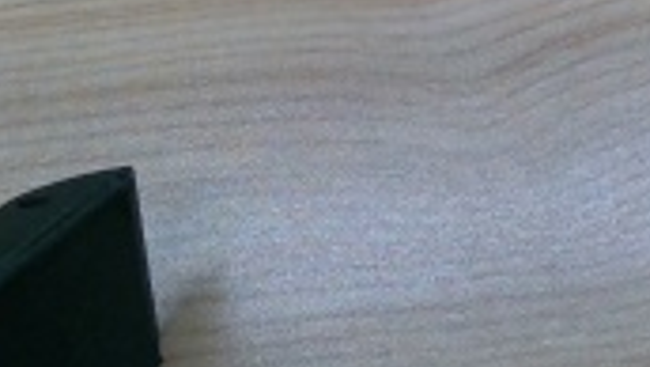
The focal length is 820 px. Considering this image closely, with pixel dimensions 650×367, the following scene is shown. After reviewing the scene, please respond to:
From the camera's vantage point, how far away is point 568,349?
0.306ft

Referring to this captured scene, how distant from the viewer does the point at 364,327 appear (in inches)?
3.88

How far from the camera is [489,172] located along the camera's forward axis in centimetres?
10.4

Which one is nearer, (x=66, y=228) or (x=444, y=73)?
(x=66, y=228)

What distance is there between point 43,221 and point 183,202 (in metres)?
0.033

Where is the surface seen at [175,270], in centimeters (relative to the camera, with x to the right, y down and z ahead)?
(-1.8, 1.1, 10.5)

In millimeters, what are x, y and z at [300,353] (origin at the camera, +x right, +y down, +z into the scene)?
(-2, 20, 98)

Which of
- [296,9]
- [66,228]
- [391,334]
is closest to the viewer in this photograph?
[66,228]

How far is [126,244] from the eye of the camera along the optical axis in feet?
0.274

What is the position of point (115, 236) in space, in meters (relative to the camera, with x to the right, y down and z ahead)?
(-0.019, 0.005, 0.082)

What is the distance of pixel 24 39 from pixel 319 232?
2.07 inches

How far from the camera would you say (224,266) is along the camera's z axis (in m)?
0.104

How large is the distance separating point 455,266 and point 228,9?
50mm

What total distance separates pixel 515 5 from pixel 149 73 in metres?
0.052

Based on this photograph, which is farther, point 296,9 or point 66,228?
point 296,9

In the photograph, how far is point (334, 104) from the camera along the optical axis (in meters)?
0.112

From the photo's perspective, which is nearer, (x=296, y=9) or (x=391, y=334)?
(x=391, y=334)

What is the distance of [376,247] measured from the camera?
0.336ft

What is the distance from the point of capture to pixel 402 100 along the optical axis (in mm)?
110

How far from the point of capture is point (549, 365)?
93 millimetres

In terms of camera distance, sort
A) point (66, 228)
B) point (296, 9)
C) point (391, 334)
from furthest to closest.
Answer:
point (296, 9), point (391, 334), point (66, 228)

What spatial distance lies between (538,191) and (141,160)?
0.170 ft

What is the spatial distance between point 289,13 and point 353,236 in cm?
3.6
